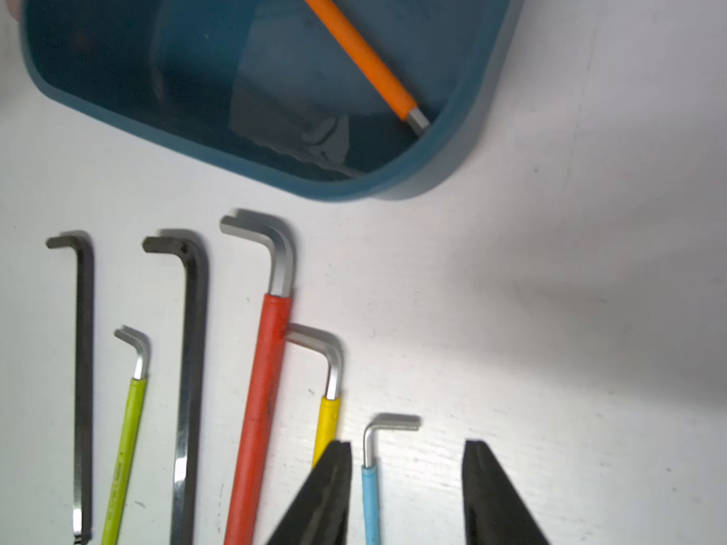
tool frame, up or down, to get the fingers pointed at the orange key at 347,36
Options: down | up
up
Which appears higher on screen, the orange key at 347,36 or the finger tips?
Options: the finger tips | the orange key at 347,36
the orange key at 347,36
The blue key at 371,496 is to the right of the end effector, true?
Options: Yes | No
No
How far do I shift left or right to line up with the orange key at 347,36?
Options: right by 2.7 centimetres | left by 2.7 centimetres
left by 2.7 centimetres
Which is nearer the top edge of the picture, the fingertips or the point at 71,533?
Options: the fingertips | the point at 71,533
the fingertips
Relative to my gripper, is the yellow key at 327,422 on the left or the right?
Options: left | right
left
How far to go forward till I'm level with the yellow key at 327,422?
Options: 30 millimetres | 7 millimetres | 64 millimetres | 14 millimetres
64 millimetres
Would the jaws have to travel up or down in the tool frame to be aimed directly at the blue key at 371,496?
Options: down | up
down
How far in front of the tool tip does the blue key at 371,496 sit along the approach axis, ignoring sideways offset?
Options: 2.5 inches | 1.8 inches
1.8 inches
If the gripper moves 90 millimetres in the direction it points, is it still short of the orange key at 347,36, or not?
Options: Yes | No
Yes
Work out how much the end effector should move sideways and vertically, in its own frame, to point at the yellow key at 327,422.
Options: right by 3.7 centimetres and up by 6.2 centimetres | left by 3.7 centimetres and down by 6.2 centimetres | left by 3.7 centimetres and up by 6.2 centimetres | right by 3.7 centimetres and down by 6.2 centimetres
left by 3.7 centimetres and down by 6.2 centimetres
